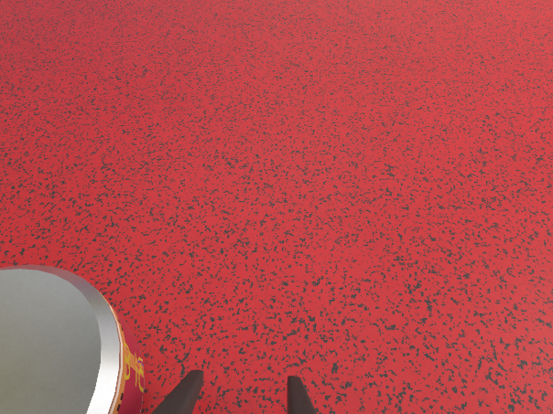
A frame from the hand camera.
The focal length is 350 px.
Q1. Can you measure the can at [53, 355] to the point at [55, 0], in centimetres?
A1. 38.8cm

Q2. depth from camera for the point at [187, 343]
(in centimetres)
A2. 14.0cm

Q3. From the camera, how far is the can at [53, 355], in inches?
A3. 4.0in

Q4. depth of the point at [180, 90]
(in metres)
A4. 0.253m

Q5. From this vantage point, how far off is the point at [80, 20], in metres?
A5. 0.324m

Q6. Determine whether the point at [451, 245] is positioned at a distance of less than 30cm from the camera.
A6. yes

